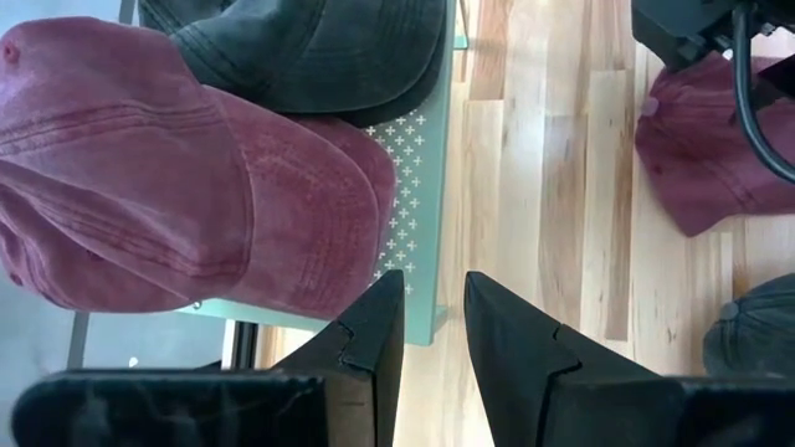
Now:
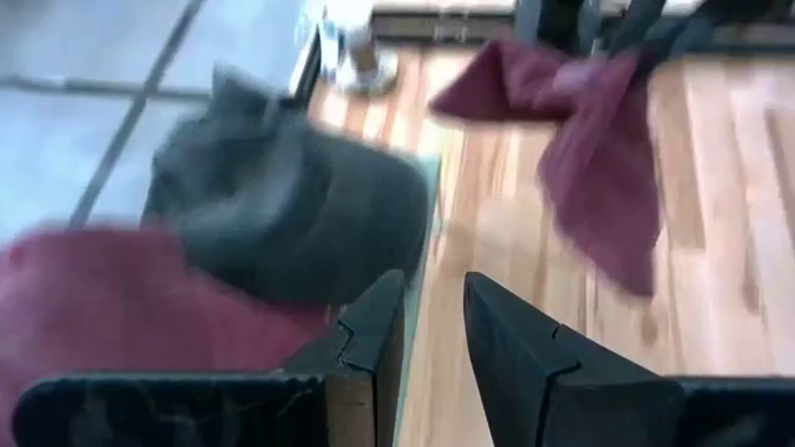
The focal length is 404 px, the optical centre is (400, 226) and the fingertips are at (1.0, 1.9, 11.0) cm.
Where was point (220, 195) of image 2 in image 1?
[212, 4]
